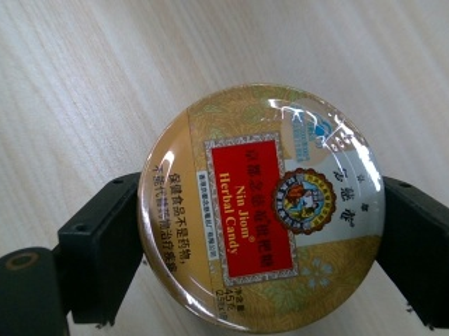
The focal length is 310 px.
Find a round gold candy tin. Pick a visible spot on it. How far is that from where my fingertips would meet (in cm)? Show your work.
Where the fingertips would meet: at (249, 185), depth ≈ 11.2 cm
Round gold candy tin: at (261, 199), depth ≈ 8.0 cm
Forward = object depth − fingertip depth = 8.0 − 11.2 = -3.2 cm
Right of the fingertips ≈ 0.1 cm
Down from the fingertips ≈ 0.2 cm
Total distance = √(forward² + right² + down²) = √((-3.2)² + 0.1² + 0.2²) = 3.2 cm
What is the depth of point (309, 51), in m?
0.14
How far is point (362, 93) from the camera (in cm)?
13.8
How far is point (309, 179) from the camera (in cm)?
8.0
